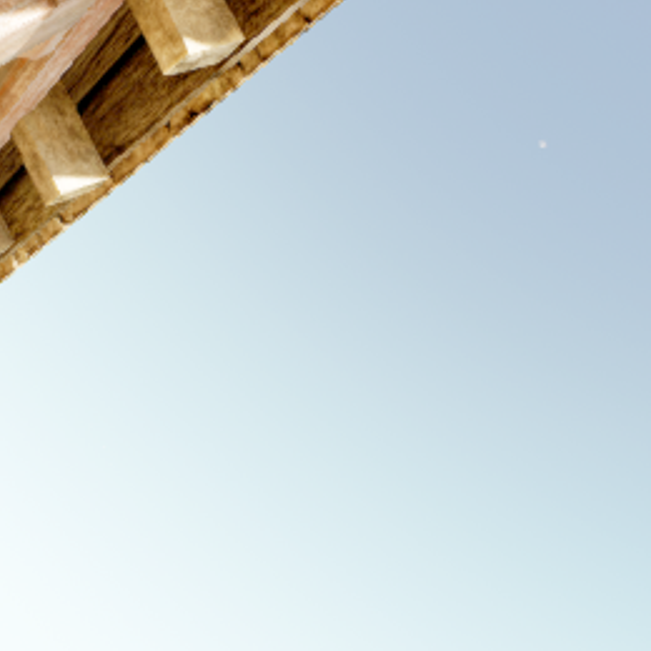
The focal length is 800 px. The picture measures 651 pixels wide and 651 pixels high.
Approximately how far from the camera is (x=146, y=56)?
199 cm

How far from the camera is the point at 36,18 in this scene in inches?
54.4

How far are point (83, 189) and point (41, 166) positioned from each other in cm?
14

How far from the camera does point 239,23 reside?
69.6 inches

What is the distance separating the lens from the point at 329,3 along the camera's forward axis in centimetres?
167

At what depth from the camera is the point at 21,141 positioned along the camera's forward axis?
2.17m

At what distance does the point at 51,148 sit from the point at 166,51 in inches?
25.3

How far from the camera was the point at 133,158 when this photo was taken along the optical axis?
7.36 ft

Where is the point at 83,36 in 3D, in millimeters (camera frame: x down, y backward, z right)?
(-688, -1794, -576)

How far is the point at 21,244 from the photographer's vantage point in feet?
9.11

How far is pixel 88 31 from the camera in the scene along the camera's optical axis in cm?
179

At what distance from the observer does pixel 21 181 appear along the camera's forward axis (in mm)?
2578

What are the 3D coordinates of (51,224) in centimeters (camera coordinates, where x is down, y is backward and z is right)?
(-36, -264, -96)

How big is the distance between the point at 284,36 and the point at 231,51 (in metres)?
0.13

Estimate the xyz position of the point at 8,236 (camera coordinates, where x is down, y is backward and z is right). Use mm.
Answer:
(-327, -2743, -1153)
